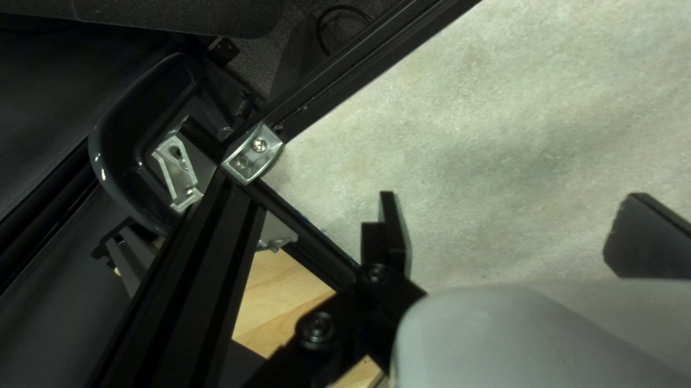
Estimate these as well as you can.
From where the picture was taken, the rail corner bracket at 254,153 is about 22.7 cm away.
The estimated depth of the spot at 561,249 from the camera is 29.0 cm.
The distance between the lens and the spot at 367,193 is 25.5 cm.
